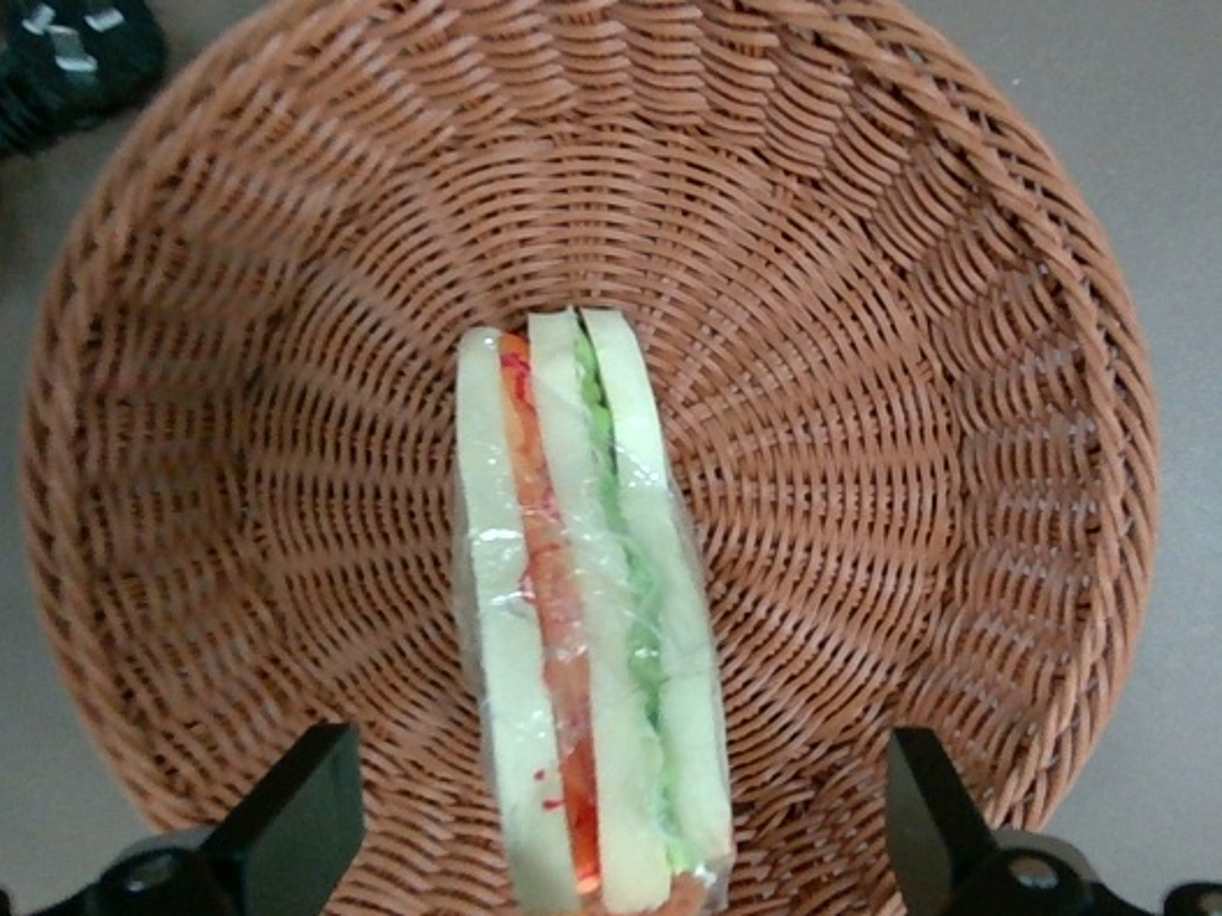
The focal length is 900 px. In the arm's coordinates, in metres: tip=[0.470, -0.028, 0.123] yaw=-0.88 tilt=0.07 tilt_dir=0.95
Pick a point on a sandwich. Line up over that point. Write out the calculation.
Sandwich: pixel (587, 631)
Where the gripper would land: (637, 713)
Gap right in the picture ≈ -0.011 m
Gap up in the picture ≈ 0.013 m
Picture right, in the arm's axes = (cos(yaw), sin(yaw)) = (cos(-0.88), sin(-0.88)) = (0.637, -0.771)
Picture up, in the arm's axes = (-sin(yaw), cos(yaw)) = (0.771, 0.637)
Move = gap right × picture right + gap up × picture up = -0.011 × (0.637, -0.771) + 0.013 × (0.771, 0.637) = (0.003, 0.017) m
New position = tip + move = (0.470, -0.028) + (0.003, 0.017) = (0.473, -0.011) m
Length of the move = √(0.003² + 0.017²) = 0.017 m
Lined up before the move (within 0.02 m)? 0.017 < 0.02, so yes
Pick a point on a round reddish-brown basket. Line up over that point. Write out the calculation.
Round reddish-brown basket: pixel (924, 353)
Where the gripper would land: (637, 713)
Gap right in the picture ≈ 0.078 m
Gap up in the picture ≈ 0.071 m
Picture right, in the arm's axes = (cos(yaw), sin(yaw)) = (cos(-0.88), sin(-0.88)) = (0.637, -0.771)
Picture up, in the arm's axes = (-sin(yaw), cos(yaw)) = (0.771, 0.637)
Move = gap right × picture right + gap up × picture up = 0.078 × (0.637, -0.771) + 0.071 × (0.771, 0.637) = (0.104, -0.015) m
New position = tip + move = (0.470, -0.028) + (0.104, -0.015) = (0.574, -0.043) m
Length of the move = √(0.104² + (-0.015)²) = 0.105 m
Lined up before the move (within 0.02 m)? 0.105 ≥ 0.02, so no
